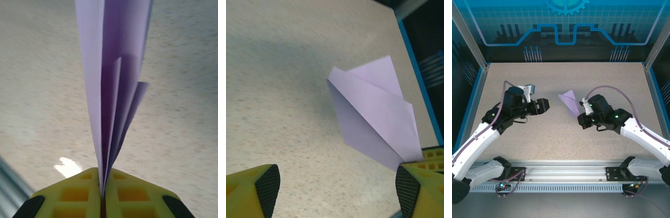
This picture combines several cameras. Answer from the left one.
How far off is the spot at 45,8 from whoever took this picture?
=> The depth is 37.1 cm.
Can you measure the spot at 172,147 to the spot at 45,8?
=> Roughly 36.6 cm.
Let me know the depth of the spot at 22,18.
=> I'd estimate 39.0 cm.
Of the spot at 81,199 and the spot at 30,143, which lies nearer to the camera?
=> That's the spot at 81,199.
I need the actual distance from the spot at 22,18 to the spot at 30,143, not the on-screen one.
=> Close to 28.0 cm.
